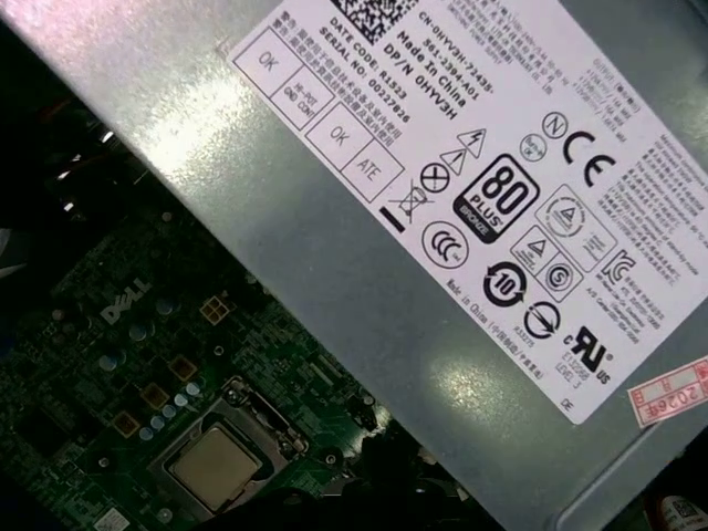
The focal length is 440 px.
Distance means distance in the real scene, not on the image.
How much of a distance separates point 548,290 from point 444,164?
0.084ft

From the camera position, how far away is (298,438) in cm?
20.7

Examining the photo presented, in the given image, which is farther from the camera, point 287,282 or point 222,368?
point 222,368

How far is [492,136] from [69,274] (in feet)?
0.652

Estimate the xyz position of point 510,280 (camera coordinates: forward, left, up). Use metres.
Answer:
(0.067, -0.024, -0.001)

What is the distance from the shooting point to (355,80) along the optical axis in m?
0.064

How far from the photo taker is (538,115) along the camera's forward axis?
0.217 feet

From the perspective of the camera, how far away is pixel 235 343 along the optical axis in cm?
20.6

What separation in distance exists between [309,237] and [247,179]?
1.2 centimetres

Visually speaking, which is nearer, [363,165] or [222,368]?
[363,165]

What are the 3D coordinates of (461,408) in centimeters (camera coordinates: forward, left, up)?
(6.8, -1.7, -2.2)

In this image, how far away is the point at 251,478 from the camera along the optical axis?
0.673 feet

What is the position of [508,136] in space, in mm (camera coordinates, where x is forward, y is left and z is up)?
(66, -23, 20)

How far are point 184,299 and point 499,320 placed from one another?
169mm

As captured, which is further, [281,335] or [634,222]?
[281,335]

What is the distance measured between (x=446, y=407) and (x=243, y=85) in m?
0.057

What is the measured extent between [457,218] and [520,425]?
3.4 cm

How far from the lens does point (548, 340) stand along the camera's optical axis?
2.69 inches

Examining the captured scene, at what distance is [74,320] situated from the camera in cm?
19.9

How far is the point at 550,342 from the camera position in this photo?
0.225 feet

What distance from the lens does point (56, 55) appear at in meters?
0.061
